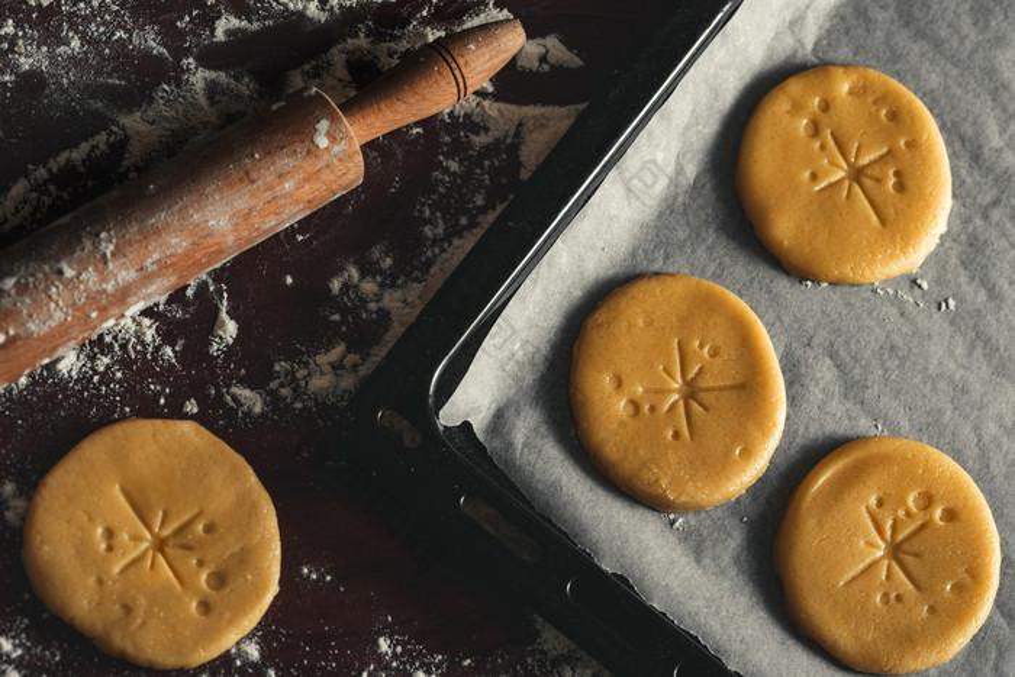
I'm wondering whether the raw cookie dough round at <152, 544> is less wide than 30 mm. Return a boolean.
Answer: False
I'm wondering whether the rolling pin handle is less wide than 30 mm. Return a boolean.
Answer: True
